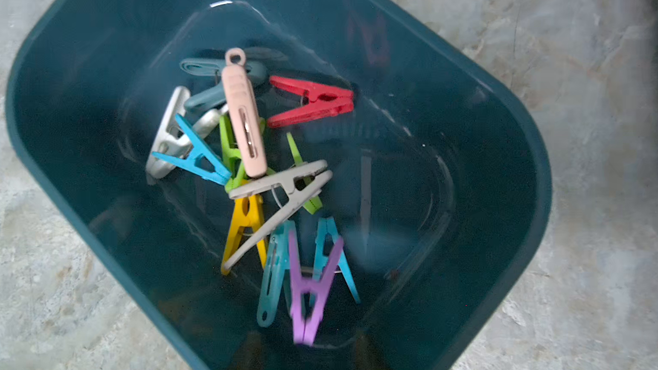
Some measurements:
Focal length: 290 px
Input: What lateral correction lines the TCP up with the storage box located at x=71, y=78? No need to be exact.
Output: 6 inches to the left
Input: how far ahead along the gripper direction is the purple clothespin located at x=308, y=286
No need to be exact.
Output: 2 inches
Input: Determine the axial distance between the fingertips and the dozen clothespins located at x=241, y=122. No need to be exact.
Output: 4 inches
